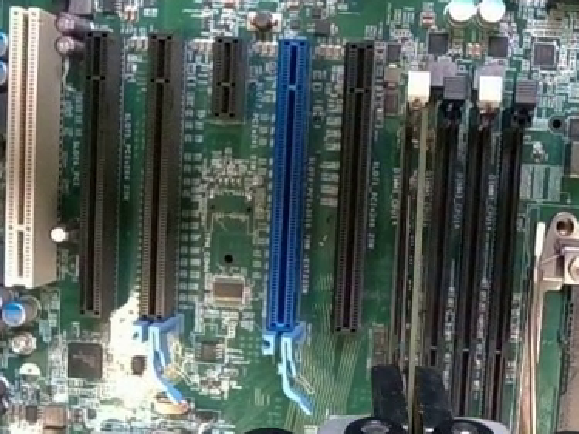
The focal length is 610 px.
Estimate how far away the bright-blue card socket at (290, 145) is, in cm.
18.5
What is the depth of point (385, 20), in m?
0.191
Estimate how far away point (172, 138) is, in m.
0.192
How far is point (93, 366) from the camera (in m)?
0.200
